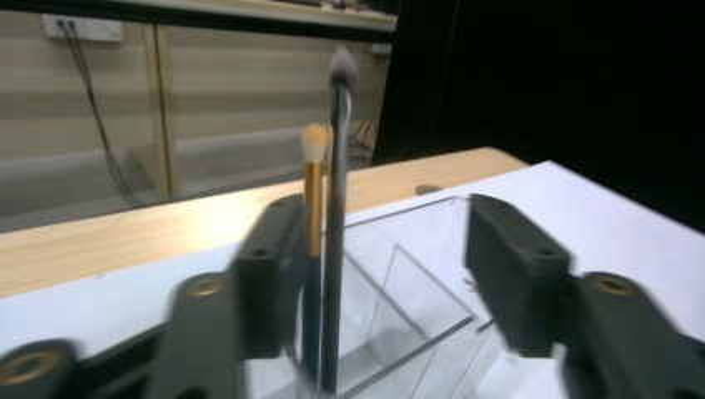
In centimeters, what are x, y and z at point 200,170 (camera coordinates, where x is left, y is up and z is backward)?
(66.1, 12.5, -155.5)

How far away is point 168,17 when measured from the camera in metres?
0.794

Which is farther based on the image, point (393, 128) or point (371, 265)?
point (393, 128)

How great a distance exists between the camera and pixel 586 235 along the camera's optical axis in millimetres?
398

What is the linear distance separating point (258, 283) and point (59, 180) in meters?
1.598

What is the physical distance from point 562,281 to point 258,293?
62mm

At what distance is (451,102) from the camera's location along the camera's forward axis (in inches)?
57.21

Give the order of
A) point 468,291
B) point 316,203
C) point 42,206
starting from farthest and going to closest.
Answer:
point 42,206 > point 468,291 > point 316,203

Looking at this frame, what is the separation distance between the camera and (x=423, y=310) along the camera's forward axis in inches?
6.71

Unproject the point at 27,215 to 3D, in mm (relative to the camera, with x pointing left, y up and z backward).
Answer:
(1080, -53, -1185)

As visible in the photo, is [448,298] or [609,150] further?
[609,150]

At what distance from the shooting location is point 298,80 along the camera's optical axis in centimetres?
154.8

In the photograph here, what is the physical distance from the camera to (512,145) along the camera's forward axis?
1314 mm

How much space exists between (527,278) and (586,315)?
0.012 m

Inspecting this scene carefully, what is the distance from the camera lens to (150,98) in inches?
47.06

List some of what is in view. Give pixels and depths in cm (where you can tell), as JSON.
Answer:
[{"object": "taller brush", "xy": [335, 231]}, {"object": "shorter brush", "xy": [311, 206], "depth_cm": 11.9}]

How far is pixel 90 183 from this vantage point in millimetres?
1342

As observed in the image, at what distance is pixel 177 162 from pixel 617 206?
1382 millimetres
